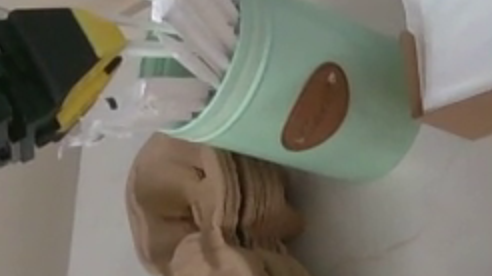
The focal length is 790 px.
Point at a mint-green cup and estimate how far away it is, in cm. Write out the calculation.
Location: (309, 99)
Edges: (282, 165), (335, 12)
Size in pixels = √((335 - 282)² + (165 - 12)²) = 162 px
Actual size ≈ 9.9 cm
Depth = focal length × actual size / size in pixels = 790 × 9.9 / 162 = 48.3 cm
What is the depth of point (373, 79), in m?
0.48
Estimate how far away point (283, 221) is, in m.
0.55
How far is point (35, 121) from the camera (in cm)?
44.4
